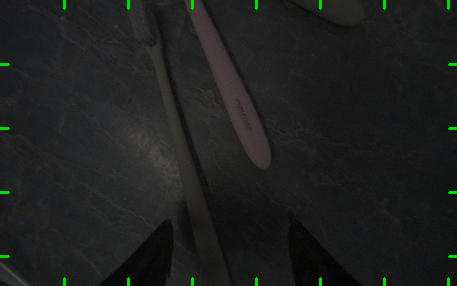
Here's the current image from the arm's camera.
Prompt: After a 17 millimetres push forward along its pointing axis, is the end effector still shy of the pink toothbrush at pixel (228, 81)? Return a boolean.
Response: true

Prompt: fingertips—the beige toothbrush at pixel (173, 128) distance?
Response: 67 millimetres

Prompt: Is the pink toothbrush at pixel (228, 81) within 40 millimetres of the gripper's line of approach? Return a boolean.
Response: false

